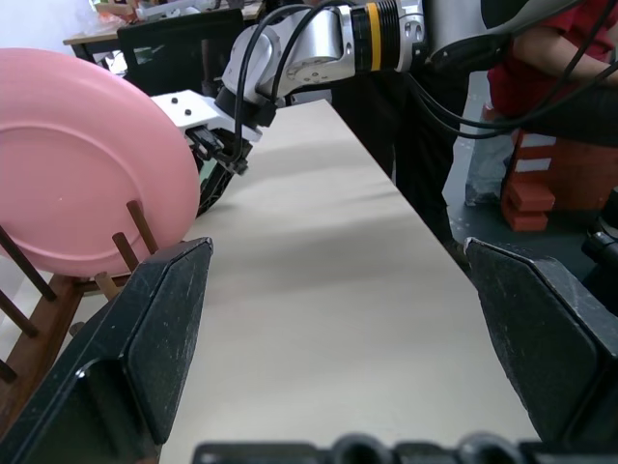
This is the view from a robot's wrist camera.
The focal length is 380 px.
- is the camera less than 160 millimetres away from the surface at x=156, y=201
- No
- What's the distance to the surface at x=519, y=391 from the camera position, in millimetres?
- Around 80 millimetres
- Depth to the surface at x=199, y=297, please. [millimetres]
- Around 93 millimetres
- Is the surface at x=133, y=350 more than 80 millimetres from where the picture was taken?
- No
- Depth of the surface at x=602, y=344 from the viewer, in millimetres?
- Around 60 millimetres
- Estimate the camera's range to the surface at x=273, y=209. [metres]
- Around 0.424 metres
